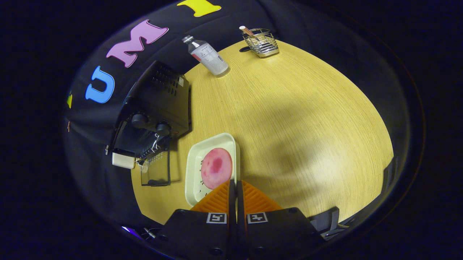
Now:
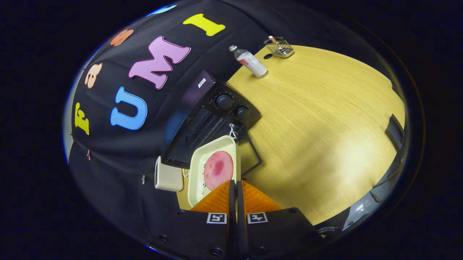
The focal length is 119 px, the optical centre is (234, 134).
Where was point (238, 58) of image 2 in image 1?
[191, 52]
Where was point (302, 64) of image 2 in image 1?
[272, 73]
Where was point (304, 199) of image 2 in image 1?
hidden
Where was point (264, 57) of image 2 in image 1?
[240, 50]
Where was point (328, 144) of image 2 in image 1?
hidden
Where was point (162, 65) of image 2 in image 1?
[136, 45]
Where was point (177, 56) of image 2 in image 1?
[152, 37]
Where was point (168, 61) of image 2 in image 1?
[142, 42]
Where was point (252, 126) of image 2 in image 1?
[181, 136]
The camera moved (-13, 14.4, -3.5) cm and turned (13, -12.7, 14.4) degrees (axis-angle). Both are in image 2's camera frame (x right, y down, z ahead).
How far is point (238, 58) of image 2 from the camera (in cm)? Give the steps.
Match in image 1: (191, 52)
Lens distortion: too large to triangulate
Depth ≈ 34.6 cm
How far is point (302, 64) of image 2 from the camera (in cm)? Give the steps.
Match in image 1: (272, 73)
Lens distortion: too large to triangulate
Depth ≈ 29.8 cm
